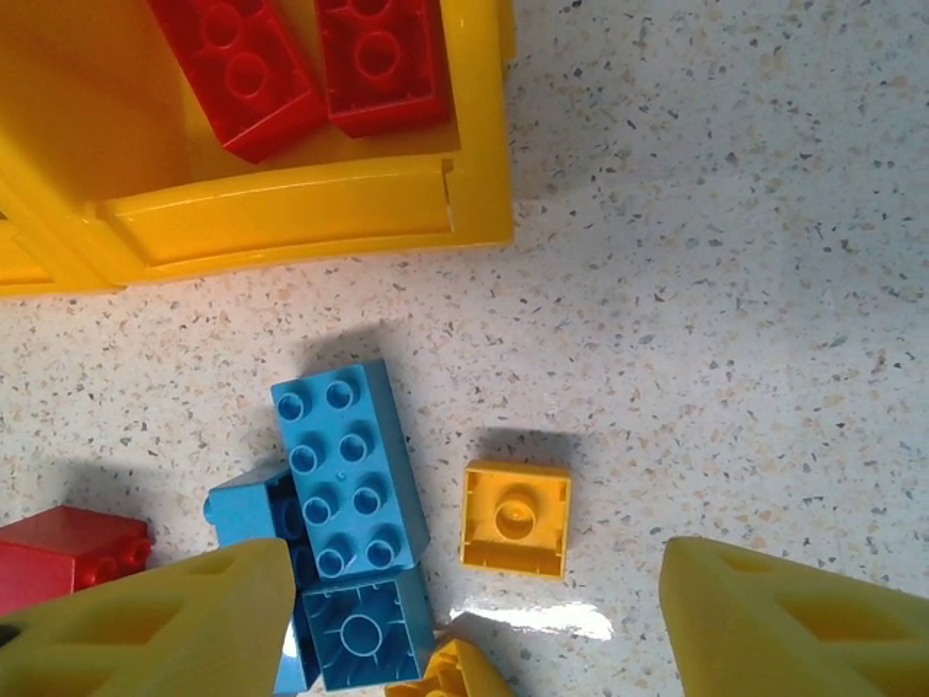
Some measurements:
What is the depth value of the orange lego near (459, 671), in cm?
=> 18.1cm
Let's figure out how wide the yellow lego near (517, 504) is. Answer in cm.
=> 3.1cm
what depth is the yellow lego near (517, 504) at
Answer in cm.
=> 16.9cm
